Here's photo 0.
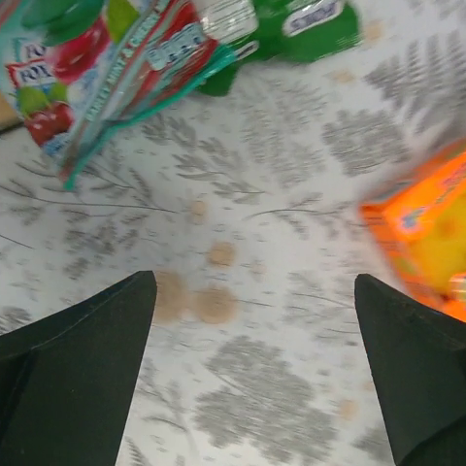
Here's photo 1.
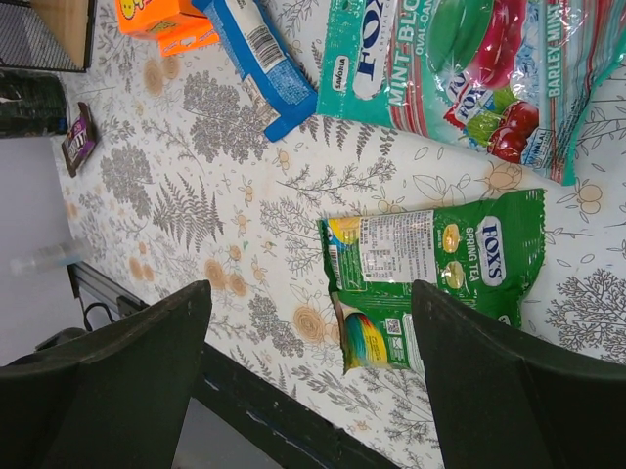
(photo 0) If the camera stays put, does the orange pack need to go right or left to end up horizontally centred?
left
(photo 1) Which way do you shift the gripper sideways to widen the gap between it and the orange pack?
right
